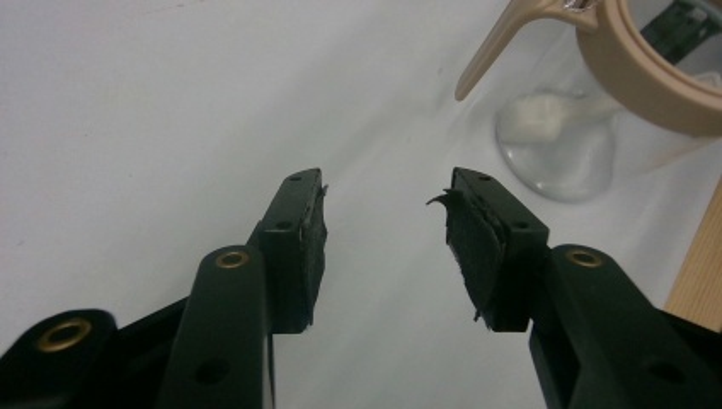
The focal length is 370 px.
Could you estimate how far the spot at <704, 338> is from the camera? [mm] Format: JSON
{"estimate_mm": 62}
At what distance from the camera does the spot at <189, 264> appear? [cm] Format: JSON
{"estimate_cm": 17.6}
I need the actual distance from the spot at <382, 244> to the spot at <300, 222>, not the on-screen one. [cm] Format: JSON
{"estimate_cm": 11.2}
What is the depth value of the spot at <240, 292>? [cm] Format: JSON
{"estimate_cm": 6.6}
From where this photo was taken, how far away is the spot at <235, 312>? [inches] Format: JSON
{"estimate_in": 2.4}
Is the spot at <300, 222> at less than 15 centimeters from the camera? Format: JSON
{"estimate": true}
